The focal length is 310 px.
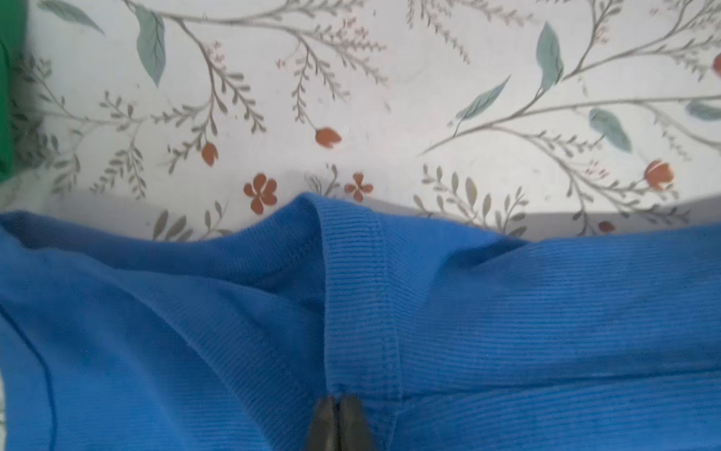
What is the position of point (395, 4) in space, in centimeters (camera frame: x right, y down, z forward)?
(1.6, -9.7, 15.1)

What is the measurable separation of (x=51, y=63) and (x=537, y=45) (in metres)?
0.237

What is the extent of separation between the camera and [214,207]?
143 millimetres

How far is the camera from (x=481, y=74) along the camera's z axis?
14.7 centimetres

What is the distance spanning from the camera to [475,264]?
13.9cm

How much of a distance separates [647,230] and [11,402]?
0.955ft

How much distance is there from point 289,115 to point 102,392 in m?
0.145

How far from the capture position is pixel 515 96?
0.146 meters

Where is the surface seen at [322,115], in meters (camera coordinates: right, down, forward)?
(-0.019, -0.048, 0.146)

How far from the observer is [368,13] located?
0.151m

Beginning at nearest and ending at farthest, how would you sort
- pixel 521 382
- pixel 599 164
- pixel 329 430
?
pixel 329 430 → pixel 521 382 → pixel 599 164

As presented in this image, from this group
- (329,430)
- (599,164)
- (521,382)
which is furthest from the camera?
(599,164)

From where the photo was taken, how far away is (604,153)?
143 mm

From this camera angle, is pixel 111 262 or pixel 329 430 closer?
pixel 329 430

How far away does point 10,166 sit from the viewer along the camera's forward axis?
5.19 inches

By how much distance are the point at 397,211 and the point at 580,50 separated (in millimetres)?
106

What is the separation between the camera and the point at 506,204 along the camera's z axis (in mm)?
141

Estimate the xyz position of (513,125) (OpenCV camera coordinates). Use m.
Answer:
(0.068, -0.041, 0.145)

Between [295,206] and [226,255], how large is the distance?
0.038 m

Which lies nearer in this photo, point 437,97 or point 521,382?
point 521,382

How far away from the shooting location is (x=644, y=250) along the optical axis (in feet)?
0.441

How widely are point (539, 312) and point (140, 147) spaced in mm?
191

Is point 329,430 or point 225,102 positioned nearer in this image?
point 329,430
